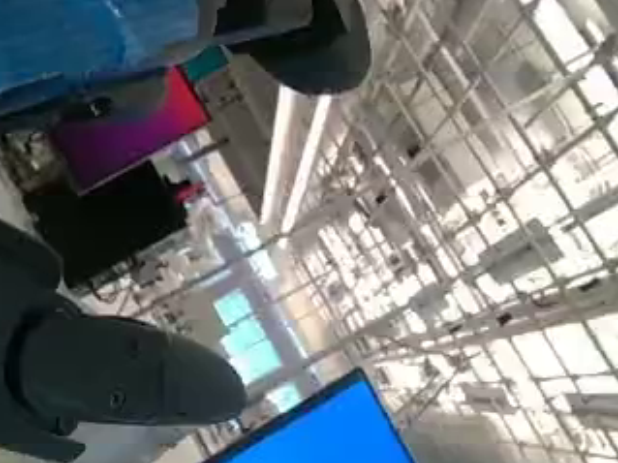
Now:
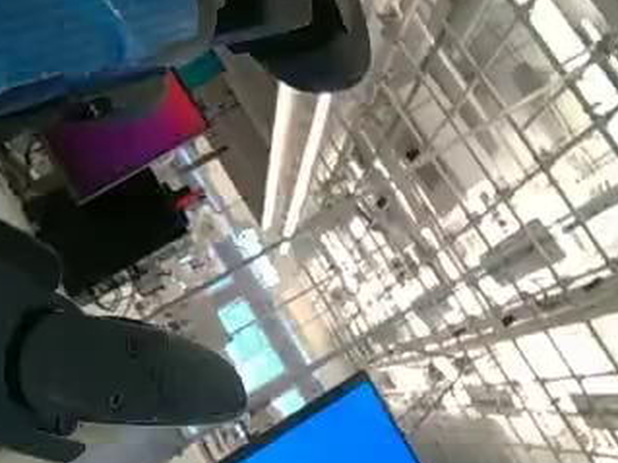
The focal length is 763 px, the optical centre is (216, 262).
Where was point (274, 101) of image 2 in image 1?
[275, 95]
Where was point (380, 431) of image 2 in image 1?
[375, 428]
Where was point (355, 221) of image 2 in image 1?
[354, 217]
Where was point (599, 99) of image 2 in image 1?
[601, 100]
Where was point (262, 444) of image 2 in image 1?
[258, 438]
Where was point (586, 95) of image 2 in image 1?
[588, 96]
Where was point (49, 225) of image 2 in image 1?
[48, 217]
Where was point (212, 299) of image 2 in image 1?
[209, 291]
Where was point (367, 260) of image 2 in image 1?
[365, 256]
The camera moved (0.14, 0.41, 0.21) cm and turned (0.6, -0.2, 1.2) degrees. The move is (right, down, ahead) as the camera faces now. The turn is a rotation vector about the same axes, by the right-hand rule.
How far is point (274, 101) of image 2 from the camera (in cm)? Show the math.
In image 1: (275, 95)
Lens distortion: small
Without the rotation = (275, 95) rotated by (-0.6, 0.2, -1.2) degrees = (274, 102)
Shift in y = 102 - 101 = 1 px, too small to triangulate
Estimated depth ≈ 518.4 cm
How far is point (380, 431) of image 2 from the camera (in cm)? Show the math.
In image 1: (375, 428)
Lens distortion: small
Without the rotation = (375, 428) rotated by (-0.6, 0.2, -1.2) degrees = (382, 433)
Shift in x = 382 - 380 = 2 px, too small to triangulate
Estimated depth ≈ 116.7 cm
